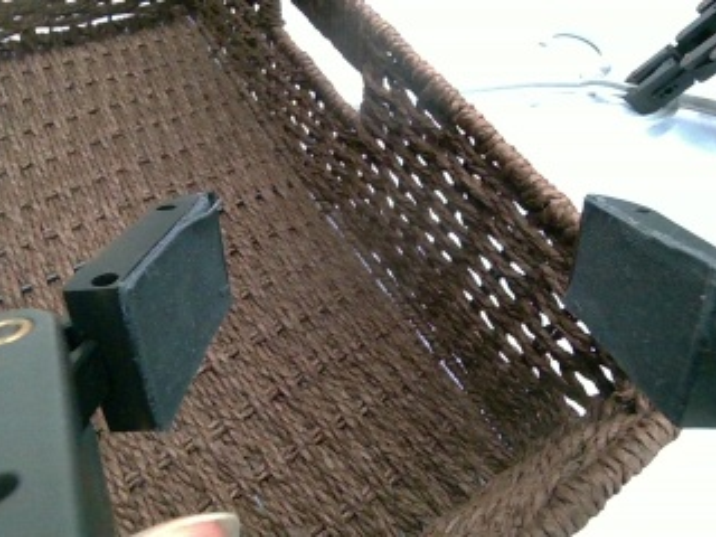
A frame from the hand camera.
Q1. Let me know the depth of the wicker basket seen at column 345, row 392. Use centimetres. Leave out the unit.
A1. 22

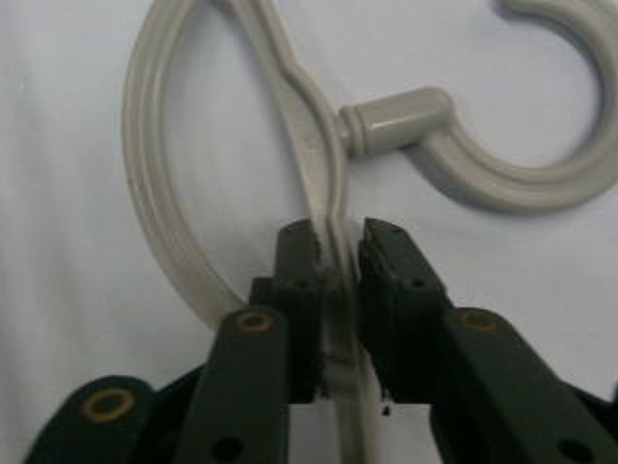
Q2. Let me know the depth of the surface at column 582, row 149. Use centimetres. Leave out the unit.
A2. 11

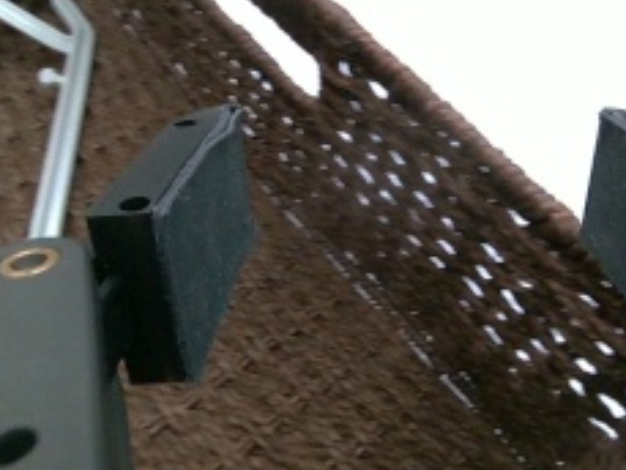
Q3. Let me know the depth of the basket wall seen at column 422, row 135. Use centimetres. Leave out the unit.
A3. 17

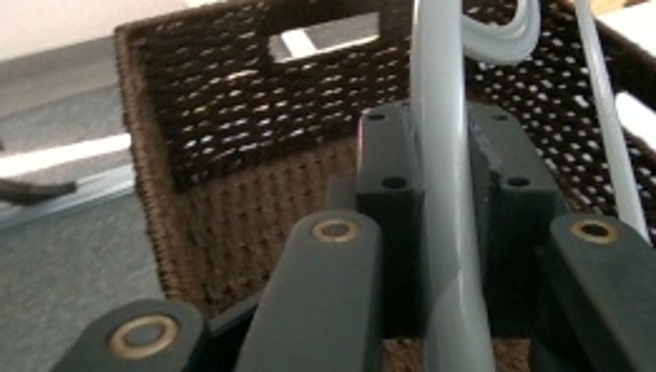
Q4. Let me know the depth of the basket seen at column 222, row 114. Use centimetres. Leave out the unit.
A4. 38

